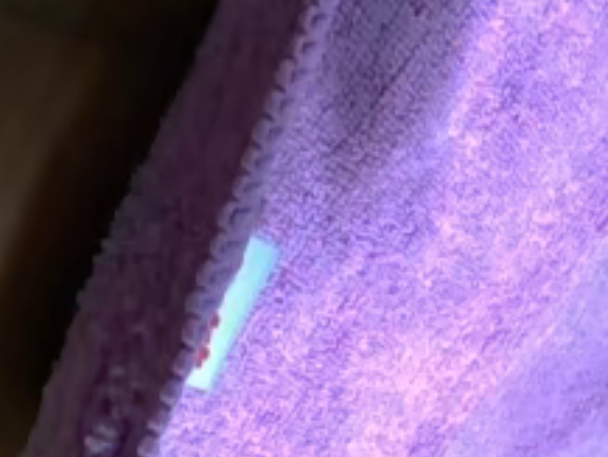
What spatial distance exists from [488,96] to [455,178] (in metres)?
0.014

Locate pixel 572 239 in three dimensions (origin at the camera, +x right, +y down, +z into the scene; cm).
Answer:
(5.0, 0.2, 19.0)

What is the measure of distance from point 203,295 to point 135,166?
0.091ft

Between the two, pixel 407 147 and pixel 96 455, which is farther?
pixel 407 147

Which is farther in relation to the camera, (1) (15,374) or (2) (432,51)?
(2) (432,51)

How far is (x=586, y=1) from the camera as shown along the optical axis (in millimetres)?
154

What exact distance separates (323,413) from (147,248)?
0.252 ft

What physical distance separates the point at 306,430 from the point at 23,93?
90 mm

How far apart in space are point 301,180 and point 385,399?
65mm

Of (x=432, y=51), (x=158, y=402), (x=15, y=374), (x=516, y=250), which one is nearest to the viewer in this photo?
(x=158, y=402)

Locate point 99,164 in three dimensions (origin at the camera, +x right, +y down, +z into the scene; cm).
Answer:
(-2.4, -0.8, 10.4)

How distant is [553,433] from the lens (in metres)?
0.243

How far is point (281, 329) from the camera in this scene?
0.142 m

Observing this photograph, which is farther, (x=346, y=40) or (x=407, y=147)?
(x=407, y=147)

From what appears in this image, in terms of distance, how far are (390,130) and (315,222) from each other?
1.7cm

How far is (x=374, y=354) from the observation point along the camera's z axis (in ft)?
0.541

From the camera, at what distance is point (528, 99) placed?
158 mm

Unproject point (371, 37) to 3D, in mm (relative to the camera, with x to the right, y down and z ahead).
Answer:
(8, -25, 123)

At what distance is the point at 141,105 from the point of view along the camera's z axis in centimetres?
10.4

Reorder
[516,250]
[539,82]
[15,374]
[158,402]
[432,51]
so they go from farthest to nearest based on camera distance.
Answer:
[516,250] → [539,82] → [432,51] → [15,374] → [158,402]

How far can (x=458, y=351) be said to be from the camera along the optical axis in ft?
0.612

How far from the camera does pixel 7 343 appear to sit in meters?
0.108

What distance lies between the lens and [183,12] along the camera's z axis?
10.2 cm
